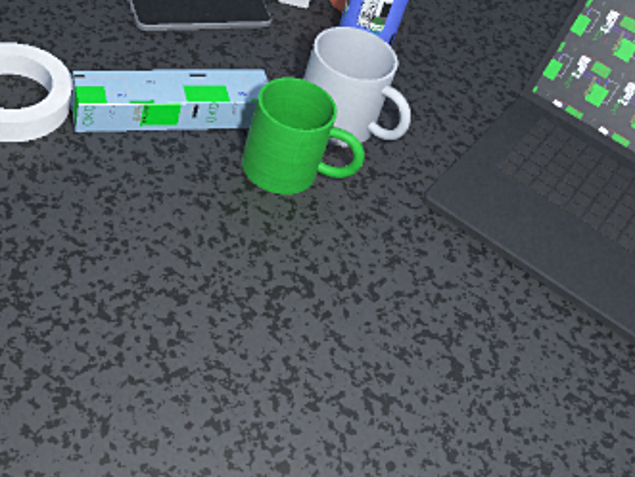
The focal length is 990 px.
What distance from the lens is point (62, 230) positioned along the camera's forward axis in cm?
81.8

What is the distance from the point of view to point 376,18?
98.5 centimetres

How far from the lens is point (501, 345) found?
853mm

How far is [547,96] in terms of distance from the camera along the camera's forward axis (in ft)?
3.495

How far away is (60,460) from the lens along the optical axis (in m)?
0.691

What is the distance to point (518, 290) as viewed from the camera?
90.0cm

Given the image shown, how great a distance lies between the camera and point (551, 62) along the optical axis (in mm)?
1058

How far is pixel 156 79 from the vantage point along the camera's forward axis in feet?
3.004
